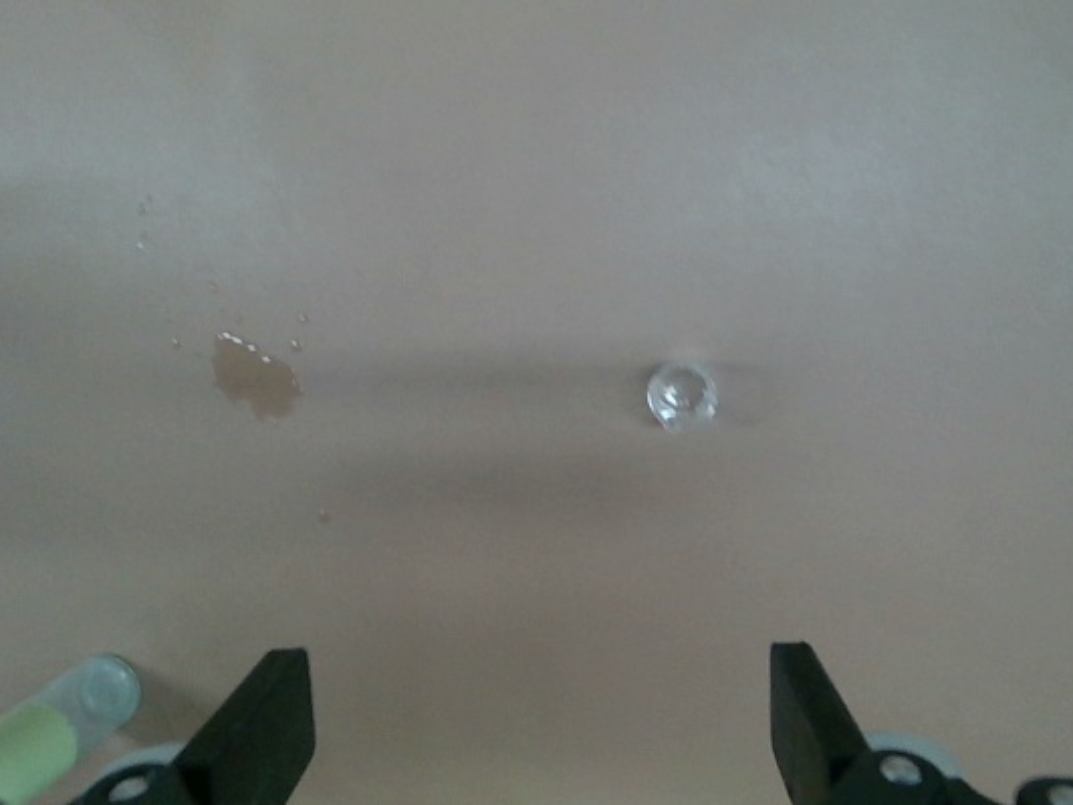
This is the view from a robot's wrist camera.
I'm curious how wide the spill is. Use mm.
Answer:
52
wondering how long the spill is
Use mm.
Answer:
86
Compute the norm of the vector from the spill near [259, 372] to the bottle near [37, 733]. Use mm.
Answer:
348
